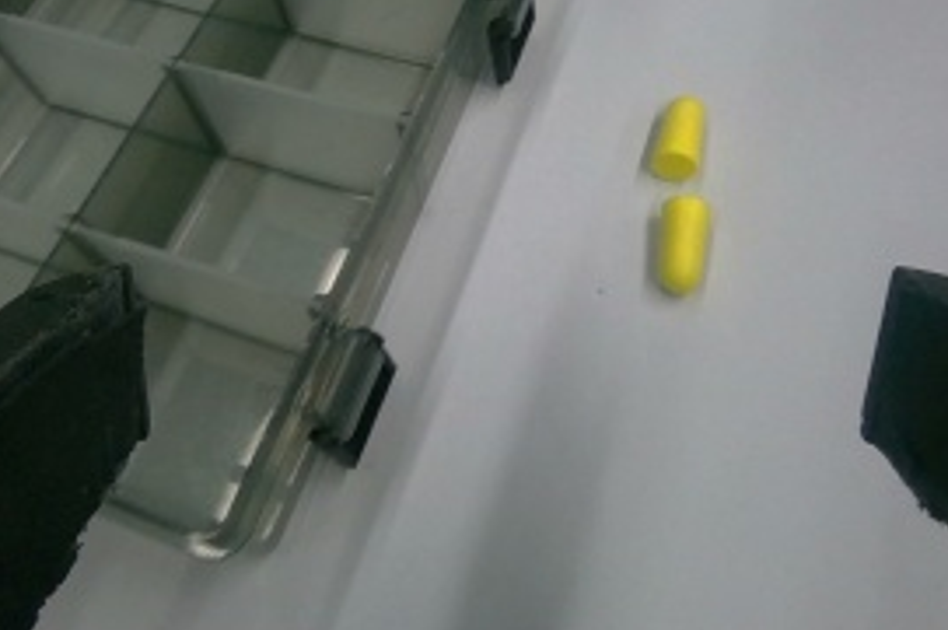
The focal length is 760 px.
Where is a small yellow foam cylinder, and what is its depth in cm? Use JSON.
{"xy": [687, 211], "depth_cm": 19.4}
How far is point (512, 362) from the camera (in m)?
0.192
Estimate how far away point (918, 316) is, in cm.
8.2
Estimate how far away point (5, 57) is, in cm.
21.5
